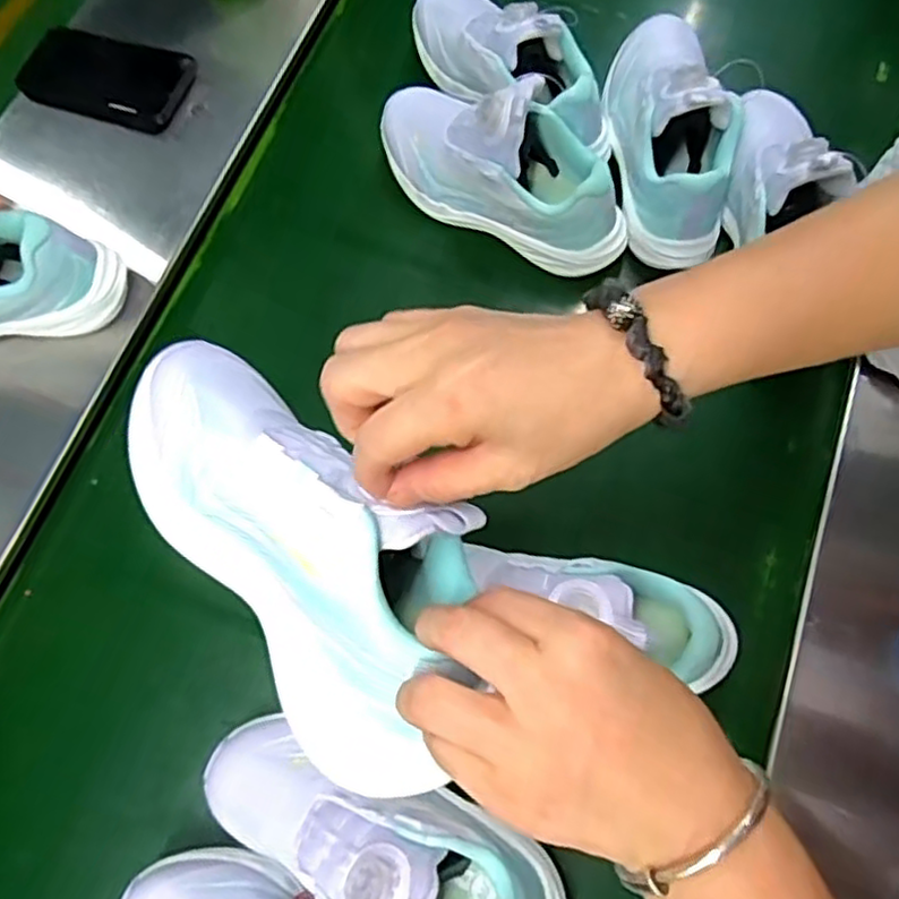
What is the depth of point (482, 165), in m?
0.565
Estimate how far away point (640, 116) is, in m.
0.578
